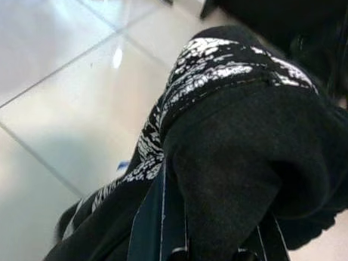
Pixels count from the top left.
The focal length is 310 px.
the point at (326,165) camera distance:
7.1 cm
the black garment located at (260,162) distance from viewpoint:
6.3 cm
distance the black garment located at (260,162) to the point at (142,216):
3.1 cm
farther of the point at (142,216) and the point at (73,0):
The point at (73,0)
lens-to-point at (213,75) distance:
7.4 cm
